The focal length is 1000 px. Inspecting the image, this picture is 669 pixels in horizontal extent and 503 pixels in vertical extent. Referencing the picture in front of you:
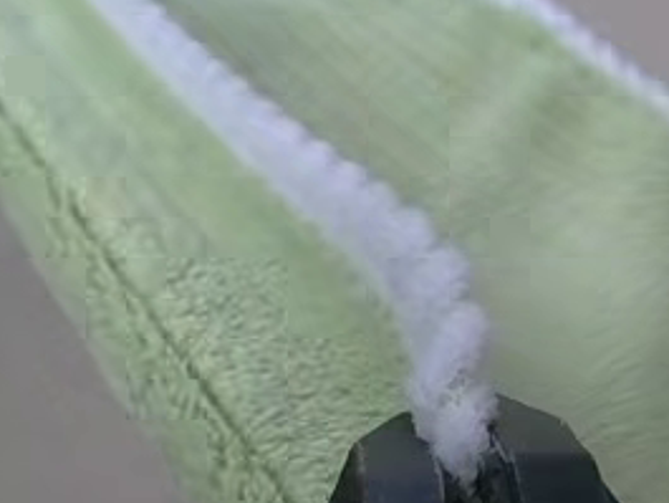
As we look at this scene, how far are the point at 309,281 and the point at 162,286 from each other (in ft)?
0.064

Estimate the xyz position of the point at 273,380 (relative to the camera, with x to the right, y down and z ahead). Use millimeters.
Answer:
(-7, 14, 110)

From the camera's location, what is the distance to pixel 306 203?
0.124 meters

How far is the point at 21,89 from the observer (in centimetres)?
16.1

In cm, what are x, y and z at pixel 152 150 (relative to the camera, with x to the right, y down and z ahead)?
(-2.5, -1.4, 14.3)

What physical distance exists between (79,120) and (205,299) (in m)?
0.045

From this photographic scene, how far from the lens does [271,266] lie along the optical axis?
12.1 cm

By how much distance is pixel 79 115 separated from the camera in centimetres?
15.3

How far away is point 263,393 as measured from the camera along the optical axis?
0.360 ft

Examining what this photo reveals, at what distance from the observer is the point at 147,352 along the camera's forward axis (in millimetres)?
121

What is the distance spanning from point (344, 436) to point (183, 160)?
0.052 metres

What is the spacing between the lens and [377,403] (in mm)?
103

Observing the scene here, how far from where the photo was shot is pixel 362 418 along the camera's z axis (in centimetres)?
10.3

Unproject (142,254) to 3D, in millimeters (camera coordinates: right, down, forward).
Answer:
(-24, 0, 128)

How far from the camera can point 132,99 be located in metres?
0.152
